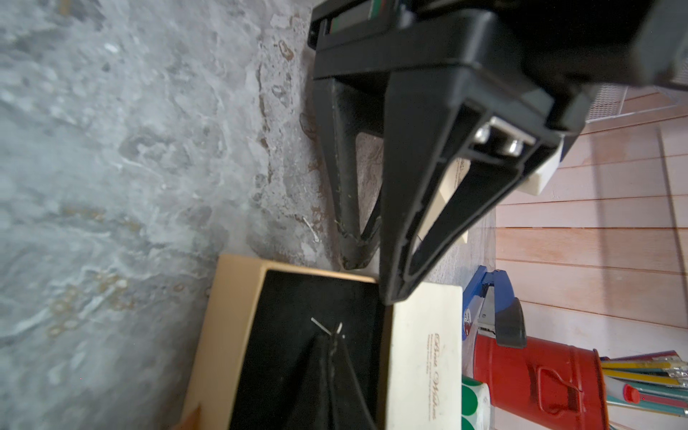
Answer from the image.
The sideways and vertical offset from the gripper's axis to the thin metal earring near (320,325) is 0.4cm to the left and 0.7cm up.
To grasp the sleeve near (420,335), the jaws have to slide right.
